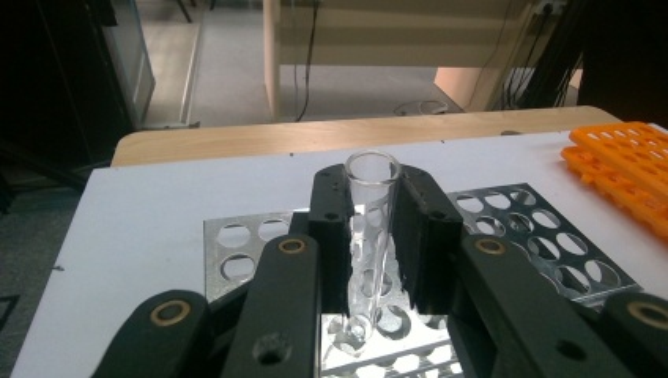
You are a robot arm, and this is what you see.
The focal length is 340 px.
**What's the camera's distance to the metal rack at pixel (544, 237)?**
Approximately 9 in.

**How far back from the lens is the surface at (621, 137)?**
Approximately 16 in.

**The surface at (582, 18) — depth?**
Approximately 48 in.

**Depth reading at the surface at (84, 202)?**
Approximately 12 in.

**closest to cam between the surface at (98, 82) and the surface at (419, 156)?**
The surface at (419, 156).

